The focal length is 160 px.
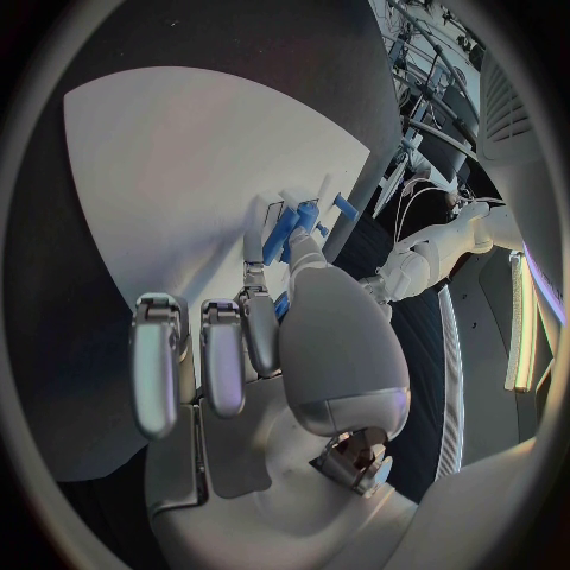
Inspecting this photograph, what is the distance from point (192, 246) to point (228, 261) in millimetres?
45

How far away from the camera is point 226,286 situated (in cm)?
16.7

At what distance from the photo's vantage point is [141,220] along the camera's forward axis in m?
0.064

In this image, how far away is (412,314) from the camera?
49.84 inches

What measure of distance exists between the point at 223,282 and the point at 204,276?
0.096 feet

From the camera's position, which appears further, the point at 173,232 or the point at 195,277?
the point at 195,277

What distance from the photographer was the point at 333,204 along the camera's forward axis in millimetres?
264

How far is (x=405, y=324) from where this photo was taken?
46.32 inches

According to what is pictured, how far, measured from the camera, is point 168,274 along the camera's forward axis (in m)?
0.097

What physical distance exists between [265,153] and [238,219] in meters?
0.047

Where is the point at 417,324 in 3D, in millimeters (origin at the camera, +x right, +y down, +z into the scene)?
(1362, 324, 1228)

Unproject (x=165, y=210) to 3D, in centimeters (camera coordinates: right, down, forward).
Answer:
(-6.4, -3.3, 7.3)

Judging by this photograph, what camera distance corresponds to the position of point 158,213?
7.0cm

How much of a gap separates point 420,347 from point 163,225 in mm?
1807

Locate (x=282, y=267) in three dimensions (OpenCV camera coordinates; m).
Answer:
(0.003, -0.022, 0.270)

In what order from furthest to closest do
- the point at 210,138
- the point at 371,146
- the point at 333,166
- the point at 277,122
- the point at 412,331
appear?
1. the point at 412,331
2. the point at 371,146
3. the point at 333,166
4. the point at 277,122
5. the point at 210,138

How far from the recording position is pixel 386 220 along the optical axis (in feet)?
5.925

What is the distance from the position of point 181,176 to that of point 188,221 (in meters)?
0.025

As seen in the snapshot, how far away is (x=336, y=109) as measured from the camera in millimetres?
123

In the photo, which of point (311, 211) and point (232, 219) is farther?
point (311, 211)

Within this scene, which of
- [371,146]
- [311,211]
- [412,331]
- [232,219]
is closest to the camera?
[232,219]

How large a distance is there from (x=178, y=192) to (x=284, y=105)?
3.36 inches

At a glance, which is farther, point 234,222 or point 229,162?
point 234,222
